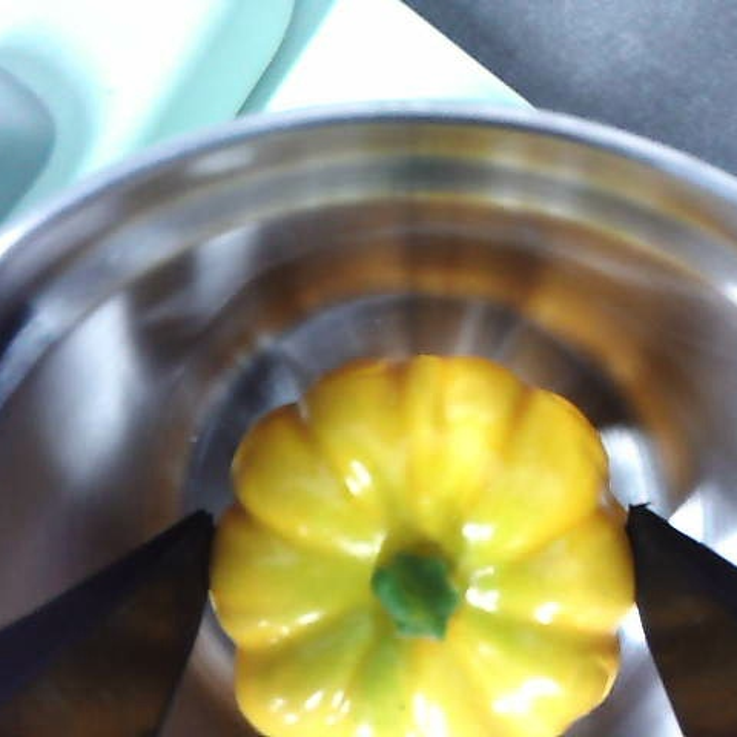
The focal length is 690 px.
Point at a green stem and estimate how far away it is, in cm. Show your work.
Pixel: (413, 590)
Endpoints: (396, 556), (444, 635)
Size in pixels = √((444 − 396)² + (635 − 556)²) = 92 px
True size ≈ 1.2 cm
Depth = focal length × true size / size in pixels = 690 × 1.2 / 92 = 9.0 cm
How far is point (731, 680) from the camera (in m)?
0.087
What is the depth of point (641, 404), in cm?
14.7
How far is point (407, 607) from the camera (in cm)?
9.5
